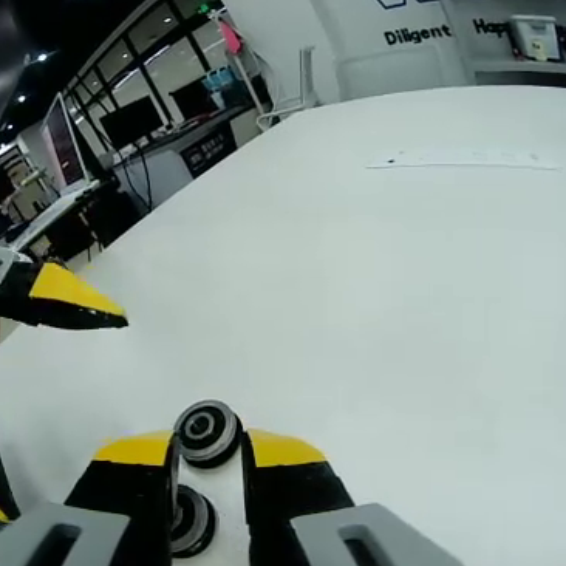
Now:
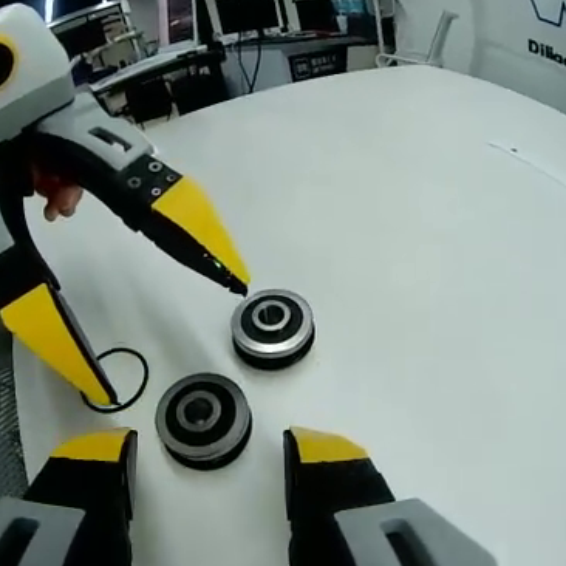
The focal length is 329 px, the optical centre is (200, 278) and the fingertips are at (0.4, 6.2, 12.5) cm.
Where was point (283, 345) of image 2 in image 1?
[217, 444]
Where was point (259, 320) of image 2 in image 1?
[192, 433]
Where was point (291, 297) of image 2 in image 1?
[214, 405]
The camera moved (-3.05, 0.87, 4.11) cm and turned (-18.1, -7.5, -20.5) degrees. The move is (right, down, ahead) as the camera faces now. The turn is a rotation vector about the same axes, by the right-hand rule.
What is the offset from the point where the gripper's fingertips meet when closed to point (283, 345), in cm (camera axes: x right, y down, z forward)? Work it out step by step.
Match in image 1: (217, 444)
Lens distortion: too large to triangulate
Depth ≈ 14.8 cm
Right of the camera ≈ 3.9 cm
Down from the camera ≈ 3.1 cm
From the fingertips = (right, down, depth) - fingertips = (3.9, 3.1, 14.8) - (0.4, 6.2, 12.5) = (3.5, -3.1, 2.3) cm
Would closing now pinch that exact spot? no
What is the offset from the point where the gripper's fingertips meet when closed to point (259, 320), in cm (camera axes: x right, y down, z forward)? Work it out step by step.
Match in image 1: (192, 433)
Lens distortion: too large to triangulate
Depth ≈ 15.9 cm
Right of the camera = (x - centre x) * depth / focal length = (259 - 200) * 15.9 / 329 = 2.9 cm
Down from the camera = (y - centre y) * depth / focal length = (320 - 278) * 15.9 / 329 = 2.0 cm
From the fingertips = (right, down, depth) - fingertips = (2.9, 2.0, 15.9) - (0.4, 6.2, 12.5) = (2.5, -4.2, 3.4) cm
Would closing now pinch that exact spot? no
